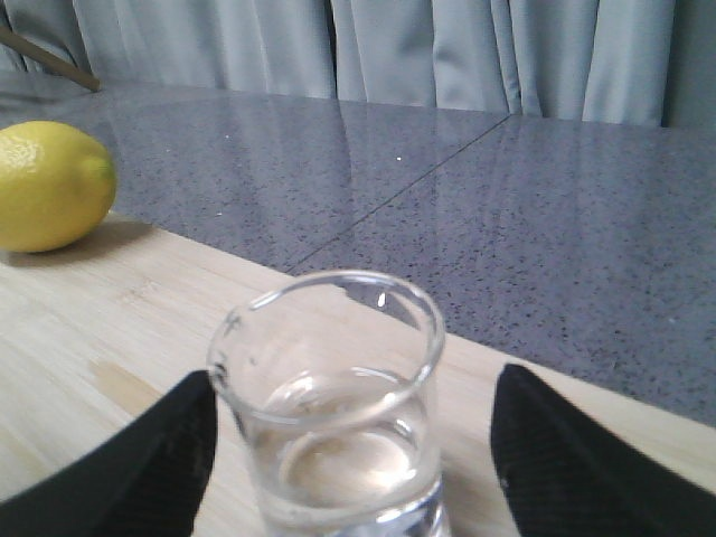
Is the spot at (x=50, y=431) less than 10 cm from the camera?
Nope

